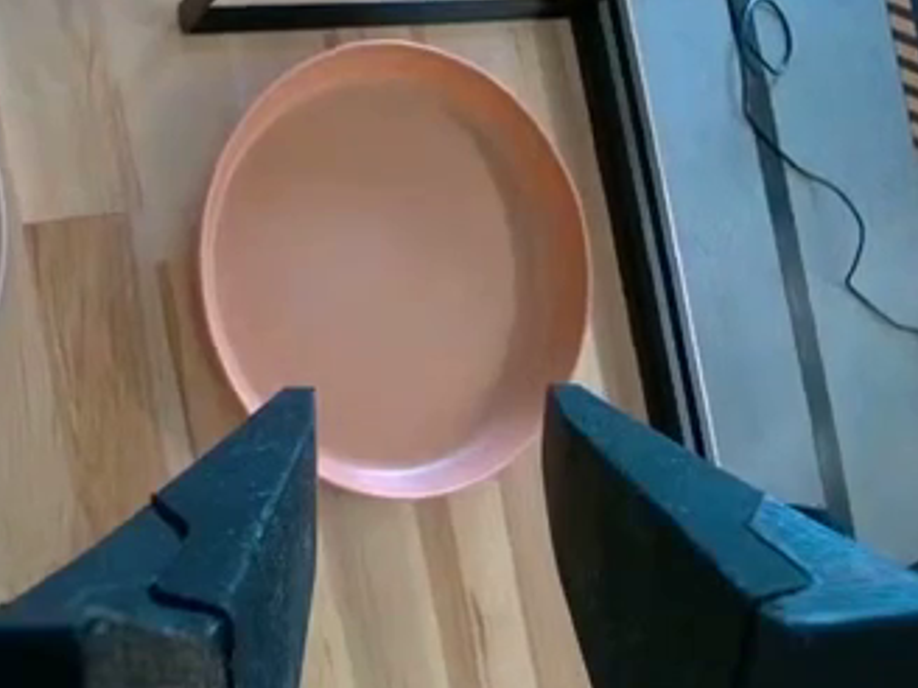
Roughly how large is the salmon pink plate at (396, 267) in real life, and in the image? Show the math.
Physical span ≈ 18.8 cm
Edge pixels: (393, 43), (393, 496)
Apparent span = 496 - 43 = 453 px
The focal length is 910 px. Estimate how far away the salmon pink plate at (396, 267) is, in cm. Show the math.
Depth = focal length * physical span / apparent span = 910 * 18.8 / 453 = 37.8 cm
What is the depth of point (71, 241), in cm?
32.5
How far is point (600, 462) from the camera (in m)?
0.09
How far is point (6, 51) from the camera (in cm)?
32.1
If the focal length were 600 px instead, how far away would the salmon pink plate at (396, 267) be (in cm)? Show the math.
Depth = focal length * physical span / apparent span = 600 * 18.8 / 453 = 24.9 cm
